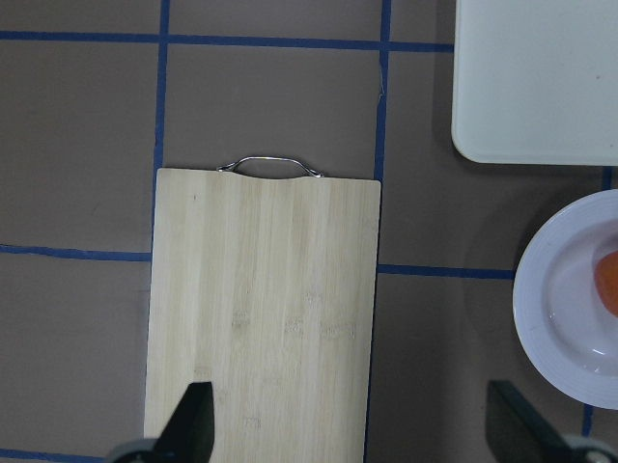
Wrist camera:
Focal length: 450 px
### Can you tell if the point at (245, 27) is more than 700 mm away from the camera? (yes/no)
no

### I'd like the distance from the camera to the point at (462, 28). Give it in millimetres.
475 mm from the camera.

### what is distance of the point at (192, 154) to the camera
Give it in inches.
Roughly 19.6 in from the viewpoint.

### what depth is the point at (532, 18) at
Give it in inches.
Depth: 18.6 in.

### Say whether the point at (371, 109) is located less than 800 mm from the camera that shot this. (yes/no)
yes

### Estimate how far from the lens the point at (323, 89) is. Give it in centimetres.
48.8 cm or so.

